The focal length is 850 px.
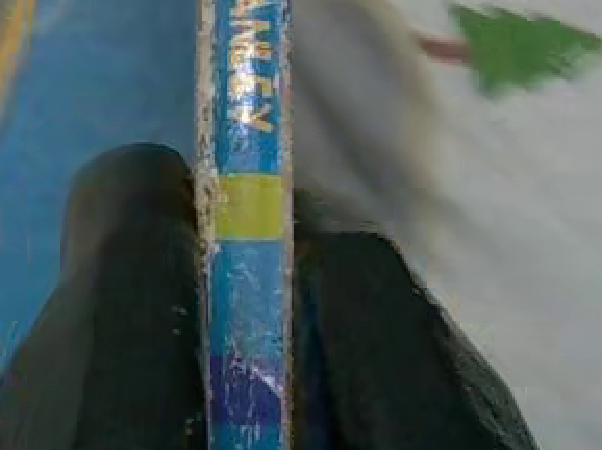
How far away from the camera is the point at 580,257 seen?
23.3cm

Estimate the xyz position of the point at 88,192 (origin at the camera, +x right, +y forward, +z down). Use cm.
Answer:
(-2.1, 8.1, -0.3)

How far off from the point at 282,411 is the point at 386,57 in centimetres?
22.2

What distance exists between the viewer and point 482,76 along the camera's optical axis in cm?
25.9

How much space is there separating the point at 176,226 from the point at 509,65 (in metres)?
0.206

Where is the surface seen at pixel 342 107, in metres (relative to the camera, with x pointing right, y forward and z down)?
(0.013, 0.285, -0.039)

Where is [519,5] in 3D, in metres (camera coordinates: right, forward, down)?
(0.067, 0.272, -0.069)

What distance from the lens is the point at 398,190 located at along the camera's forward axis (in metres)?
0.259

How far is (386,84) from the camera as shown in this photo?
27.3 centimetres

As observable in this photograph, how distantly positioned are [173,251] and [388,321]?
18 mm

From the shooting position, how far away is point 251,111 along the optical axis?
74 mm

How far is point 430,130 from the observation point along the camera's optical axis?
25.8 cm

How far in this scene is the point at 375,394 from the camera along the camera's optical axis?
6.2 centimetres

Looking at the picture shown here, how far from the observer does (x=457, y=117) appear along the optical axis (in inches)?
10.02

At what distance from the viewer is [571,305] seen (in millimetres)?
228

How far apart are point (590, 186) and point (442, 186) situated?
0.038 metres

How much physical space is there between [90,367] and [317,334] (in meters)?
0.017
